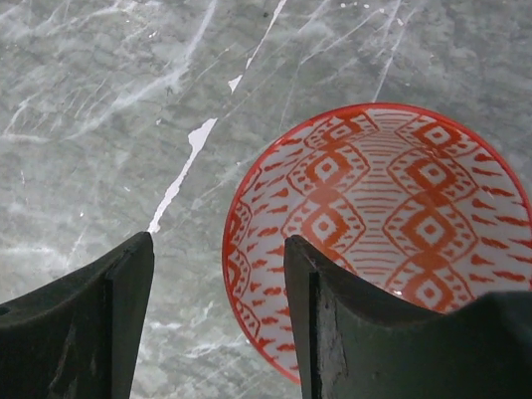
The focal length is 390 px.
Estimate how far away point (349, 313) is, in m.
0.071
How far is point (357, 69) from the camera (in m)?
0.223
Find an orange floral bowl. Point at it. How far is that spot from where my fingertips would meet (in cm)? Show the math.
Where the fingertips would meet: pixel (225, 237), depth ≈ 14.9 cm
Orange floral bowl: pixel (406, 198), depth ≈ 18.5 cm
Forward = object depth − fingertip depth = 18.5 − 14.9 = 3.6 cm
Right of the fingertips ≈ 8.5 cm
Down from the fingertips ≈ -1.4 cm
Distance = √(forward² + right² + down²) = √(3.6² + 8.5² + (-1.4)²) = 9.3 cm
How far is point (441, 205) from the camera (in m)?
0.176
